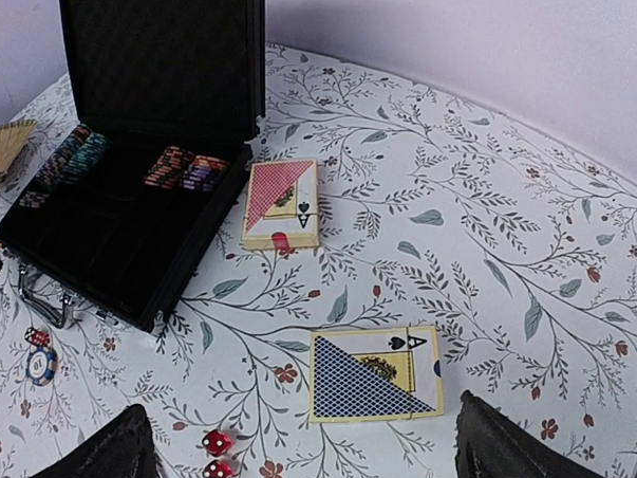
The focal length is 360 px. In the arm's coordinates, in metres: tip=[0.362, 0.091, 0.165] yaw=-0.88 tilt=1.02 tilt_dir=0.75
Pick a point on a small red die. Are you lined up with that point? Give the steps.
Small red die: pixel (218, 472)
Where the gripper would land if lowered vertically: (329, 440)
Gap right in the picture ≈ -0.079 m
Gap up in the picture ≈ -0.025 m
Picture right, in the arm's axes = (cos(yaw), sin(yaw)) = (cos(-0.88), sin(-0.88)) = (0.637, -0.771)
Picture up, in the arm's axes = (-sin(yaw), cos(yaw)) = (0.771, 0.637)
Move = gap right × picture right + gap up × picture up = -0.079 × (0.637, -0.771) + (-0.025) × (0.771, 0.637) = (-0.070, 0.045) m
New position = tip + move = (0.362, 0.091) + (-0.070, 0.045) = (0.292, 0.136) m
Distance to move = √((-0.070)² + 0.045²) = 0.083 m
Lined up (within 0.02 m)? 0.083 ≥ 0.02, so no
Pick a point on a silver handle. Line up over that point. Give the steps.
Silver handle: pixel (56, 317)
Where the gripper would land if lowered vertically: (329, 440)
Gap right in the picture ≈ -0.264 m
Gap up in the picture ≈ 0.099 m
Picture right, in the arm's axes = (cos(yaw), sin(yaw)) = (cos(-0.88), sin(-0.88)) = (0.637, -0.771)
Picture up, in the arm's axes = (-sin(yaw), cos(yaw)) = (0.771, 0.637)
Move = gap right × picture right + gap up × picture up = -0.264 × (0.637, -0.771) + 0.099 × (0.771, 0.637) = (-0.092, 0.267) m
New position = tip + move = (0.362, 0.091) + (-0.092, 0.267) = (0.270, 0.358) m
Distance to move = √((-0.092)² + 0.267²) = 0.282 m
Lined up before the move (within 0.02 m)? 0.282 ≥ 0.02, so no
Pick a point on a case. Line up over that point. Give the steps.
Case: pixel (166, 63)
Where the gripper would land if lowered vertically: (329, 440)
Gap right in the picture ≈ -0.141 m
Gap up in the picture ≈ 0.329 m
Picture right, in the arm's axes = (cos(yaw), sin(yaw)) = (cos(-0.88), sin(-0.88)) = (0.637, -0.771)
Picture up, in the arm's axes = (-sin(yaw), cos(yaw)) = (0.771, 0.637)
Move = gap right × picture right + gap up × picture up = -0.141 × (0.637, -0.771) + 0.329 × (0.771, 0.637) = (0.164, 0.318) m
New position = tip + move = (0.362, 0.091) + (0.164, 0.318) = (0.526, 0.409) m
Distance to move = √(0.164² + 0.318²) = 0.358 m
Lined up before the move (within 0.02 m)? 0.358 ≥ 0.02, so no
